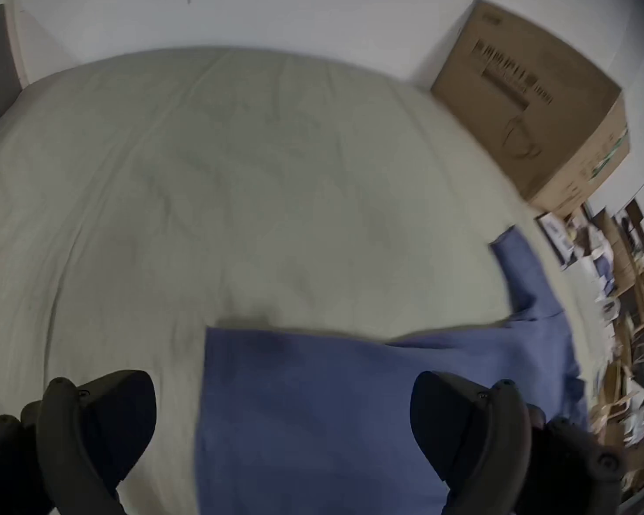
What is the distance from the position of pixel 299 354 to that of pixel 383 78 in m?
0.828

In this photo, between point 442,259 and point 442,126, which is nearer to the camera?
point 442,259

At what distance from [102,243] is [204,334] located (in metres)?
0.135

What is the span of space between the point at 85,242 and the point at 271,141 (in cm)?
25.5

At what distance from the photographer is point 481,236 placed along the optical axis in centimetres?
35.3

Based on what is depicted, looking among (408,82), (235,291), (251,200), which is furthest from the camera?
(408,82)

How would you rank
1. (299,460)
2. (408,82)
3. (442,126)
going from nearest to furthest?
(299,460) → (442,126) → (408,82)

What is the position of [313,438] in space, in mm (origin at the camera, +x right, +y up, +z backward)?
(-2, -130, -148)

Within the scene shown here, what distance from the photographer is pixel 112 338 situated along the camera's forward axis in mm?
138

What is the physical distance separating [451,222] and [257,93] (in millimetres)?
385

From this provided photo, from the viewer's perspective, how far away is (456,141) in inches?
21.62

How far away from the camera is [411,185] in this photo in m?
0.350

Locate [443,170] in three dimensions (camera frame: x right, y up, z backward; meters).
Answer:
(0.231, 0.158, -0.416)

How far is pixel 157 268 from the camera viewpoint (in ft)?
0.585

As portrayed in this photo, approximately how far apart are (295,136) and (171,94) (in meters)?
0.243

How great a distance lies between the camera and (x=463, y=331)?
239 millimetres

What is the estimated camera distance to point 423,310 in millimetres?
244

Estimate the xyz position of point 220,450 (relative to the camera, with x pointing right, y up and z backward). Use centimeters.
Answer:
(-6.4, -13.4, -12.7)

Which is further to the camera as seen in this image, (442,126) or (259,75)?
(442,126)

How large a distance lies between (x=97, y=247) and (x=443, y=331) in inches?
13.89

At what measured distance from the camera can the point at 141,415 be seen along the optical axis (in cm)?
6.1

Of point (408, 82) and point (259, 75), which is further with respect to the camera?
point (408, 82)

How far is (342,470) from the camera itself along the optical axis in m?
0.141
